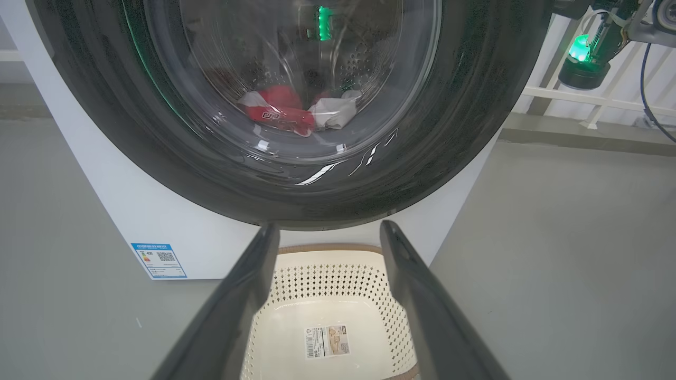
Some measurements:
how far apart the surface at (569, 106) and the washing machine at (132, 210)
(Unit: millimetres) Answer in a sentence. The estimated distance from the washing machine at (132, 210) to the surface at (569, 106) is 1738 millimetres.
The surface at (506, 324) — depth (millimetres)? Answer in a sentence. From the viewpoint of this photo, the surface at (506, 324) is 552 millimetres away.
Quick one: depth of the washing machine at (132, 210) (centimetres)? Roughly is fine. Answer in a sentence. The washing machine at (132, 210) appears at a camera distance of 38 centimetres.
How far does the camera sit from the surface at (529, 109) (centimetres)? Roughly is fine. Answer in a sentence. From the lens, the surface at (529, 109) is about 124 centimetres away.
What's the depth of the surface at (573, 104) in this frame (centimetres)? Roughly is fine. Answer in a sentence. The depth of the surface at (573, 104) is 121 centimetres.
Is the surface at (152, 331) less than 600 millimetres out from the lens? yes
